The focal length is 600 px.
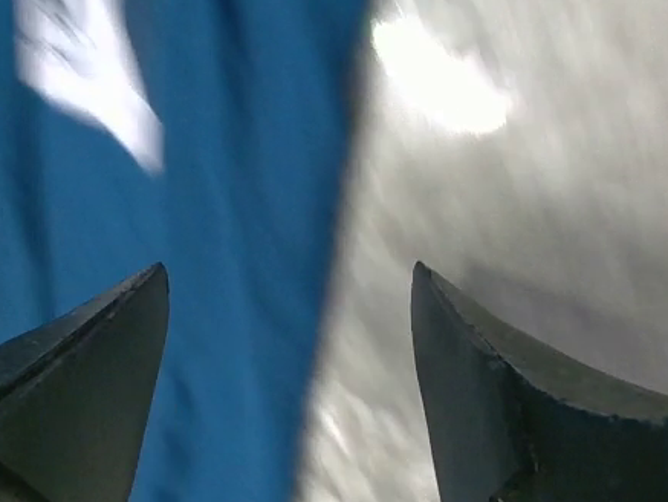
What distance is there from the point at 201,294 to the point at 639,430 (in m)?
0.18

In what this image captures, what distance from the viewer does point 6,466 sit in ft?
0.23

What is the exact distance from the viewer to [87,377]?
96 millimetres

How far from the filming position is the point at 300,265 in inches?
7.15

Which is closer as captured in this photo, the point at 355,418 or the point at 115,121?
the point at 355,418

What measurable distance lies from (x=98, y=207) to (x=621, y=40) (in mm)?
201

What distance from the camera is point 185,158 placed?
0.20 meters

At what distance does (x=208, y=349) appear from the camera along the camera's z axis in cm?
22.4

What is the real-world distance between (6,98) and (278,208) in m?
0.16

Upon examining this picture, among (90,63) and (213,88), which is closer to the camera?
(213,88)

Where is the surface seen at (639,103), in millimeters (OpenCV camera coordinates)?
(60, -29, 118)

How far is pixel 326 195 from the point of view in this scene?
0.17 metres

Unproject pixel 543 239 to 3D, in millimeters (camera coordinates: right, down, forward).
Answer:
(48, -3, 139)

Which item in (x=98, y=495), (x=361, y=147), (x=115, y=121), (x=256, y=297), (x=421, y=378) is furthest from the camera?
(x=115, y=121)

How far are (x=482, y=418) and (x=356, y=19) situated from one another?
99mm

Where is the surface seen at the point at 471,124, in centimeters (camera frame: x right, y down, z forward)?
(3.2, -3.0, 14.0)

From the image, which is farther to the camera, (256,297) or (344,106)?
(256,297)

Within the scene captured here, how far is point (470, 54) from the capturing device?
0.439 feet

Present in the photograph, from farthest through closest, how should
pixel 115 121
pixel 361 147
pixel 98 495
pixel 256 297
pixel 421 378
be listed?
pixel 115 121 → pixel 256 297 → pixel 361 147 → pixel 421 378 → pixel 98 495

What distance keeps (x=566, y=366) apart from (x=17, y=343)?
84 mm

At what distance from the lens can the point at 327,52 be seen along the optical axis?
147 mm

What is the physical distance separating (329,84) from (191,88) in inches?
2.10

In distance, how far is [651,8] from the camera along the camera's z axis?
11.1cm
